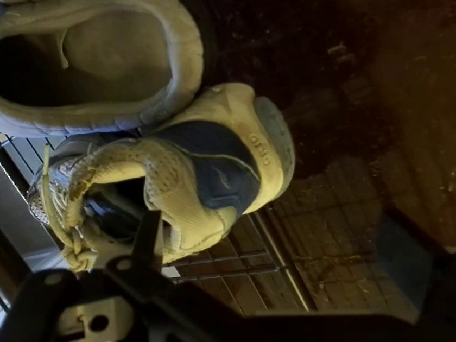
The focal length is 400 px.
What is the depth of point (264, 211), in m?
0.307
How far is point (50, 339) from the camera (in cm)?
8.5
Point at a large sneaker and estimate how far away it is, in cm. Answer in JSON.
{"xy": [209, 166], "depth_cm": 20.3}
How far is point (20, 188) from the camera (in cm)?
46.8
